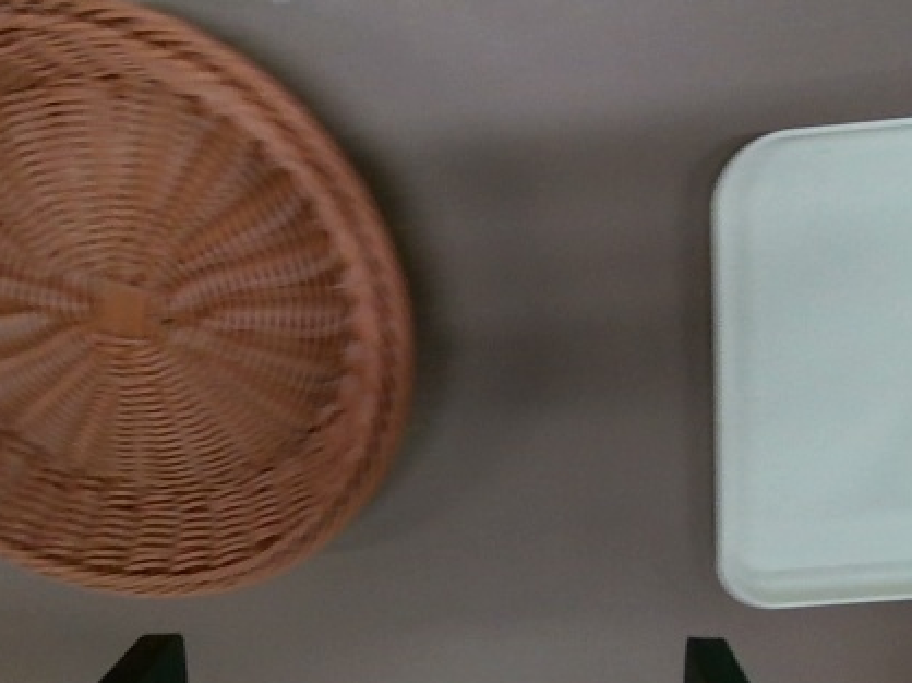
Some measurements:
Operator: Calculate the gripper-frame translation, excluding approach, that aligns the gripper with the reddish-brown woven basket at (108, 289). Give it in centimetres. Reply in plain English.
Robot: To point right at the reddish-brown woven basket, I need to shift 18.4 cm to the left and 5.3 cm up.
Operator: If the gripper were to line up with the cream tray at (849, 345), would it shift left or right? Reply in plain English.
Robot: Relative to my fingers, the cream tray is on my right.
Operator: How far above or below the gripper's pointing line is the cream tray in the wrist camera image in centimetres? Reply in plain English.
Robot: To bring the jaws onto the cream tray vertically in the wrist view, the gripper should travel 2.4 cm up.
